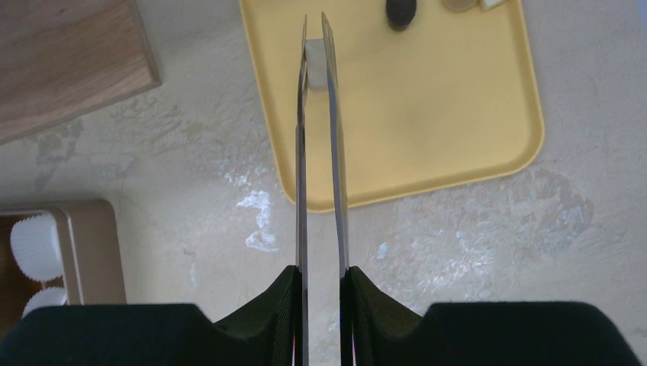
range offset pixel (407, 266) behind pixel (621, 348): 10.5 inches
estimated 3D distance, pixel (220, 184) to pixel (407, 100): 7.4 inches
camera-to-pixel (407, 100) distance: 11.2 inches
pixel (17, 249) depth from viewpoint: 12.6 inches
pixel (117, 248) distance from lens: 13.1 inches
